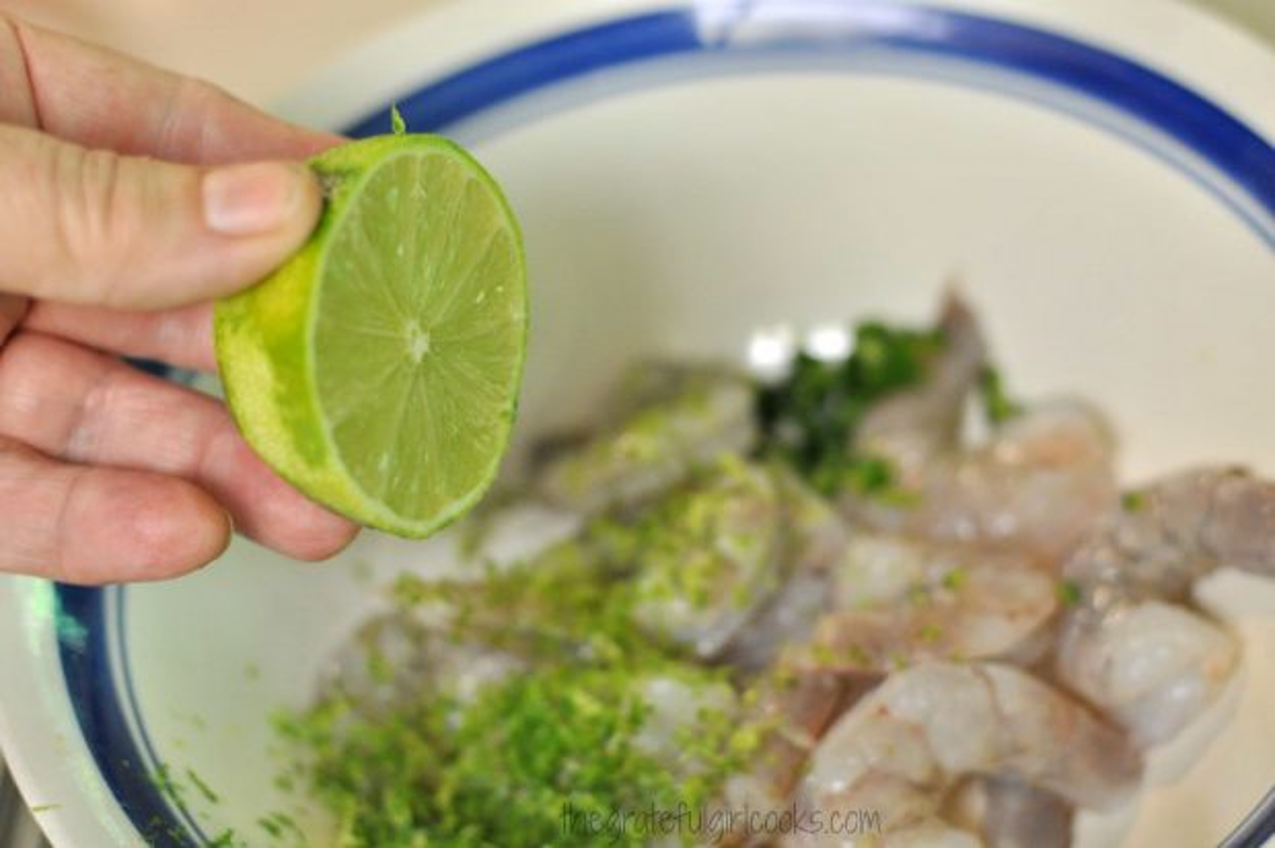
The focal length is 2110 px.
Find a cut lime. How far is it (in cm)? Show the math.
Location: (385, 338)
Edges: (352, 515), (426, 136)
Apparent span = sqrt((426 - 352)**2 + (515 - 136)**2) = 386 px
Actual span ~ 4.6 cm
Depth = focal length * actual span / apparent span = 2110 * 4.6 / 386 = 25.1 cm
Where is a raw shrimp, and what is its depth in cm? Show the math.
Location: (988, 476)
Edges: (864, 420), (1113, 501)
Apparent span = sqrt((1113 - 864)**2 + (501 - 420)**2) = 262 px
Actual span ~ 4.1 cm
Depth = focal length * actual span / apparent span = 2110 * 4.1 / 262 = 33.0 cm
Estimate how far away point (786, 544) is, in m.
0.328
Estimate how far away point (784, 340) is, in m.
0.369
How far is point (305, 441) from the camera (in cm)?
24.8
